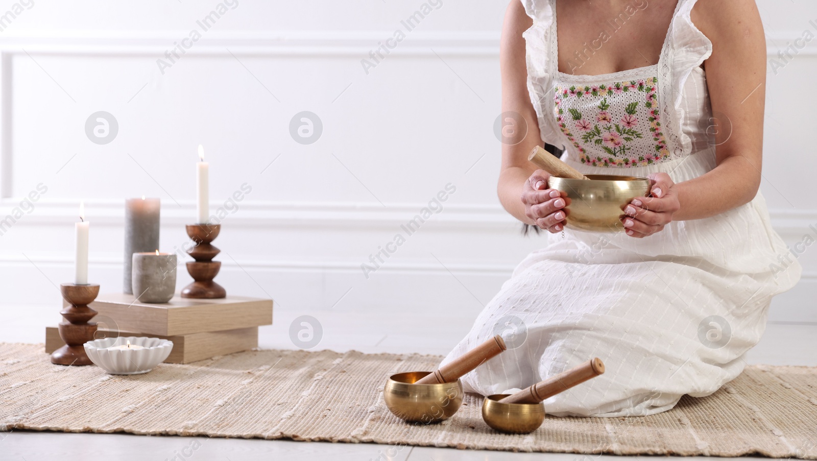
Grasp planning: width of the grey pillar candle at (139, 233)? Give it in feet. 0.2
What size is the white flower-shaped ceramic dish along its longest edge? Give it in feet. 0.5
Give an estimate of the overall length of the grey pillar candle at (139, 233). Give it in feet. 0.6
Can I get the width of the wooden candlestick holder at (76, 323)? Give it in feet. 0.2
what is distance between the grey pillar candle at (139, 233) and the wooden candlestick holder at (76, 323)
Give it in feet. 0.9
